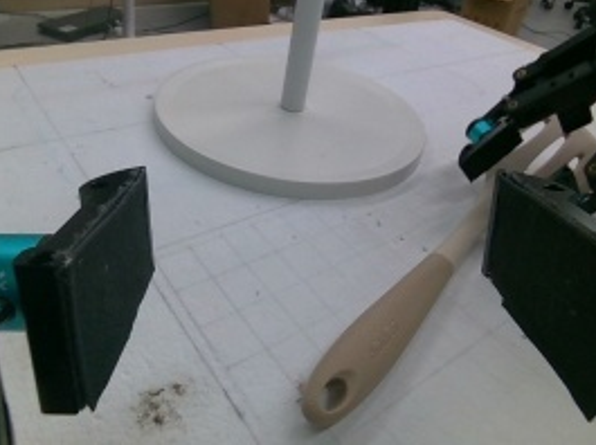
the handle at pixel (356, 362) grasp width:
23 mm.
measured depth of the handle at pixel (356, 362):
192 mm.
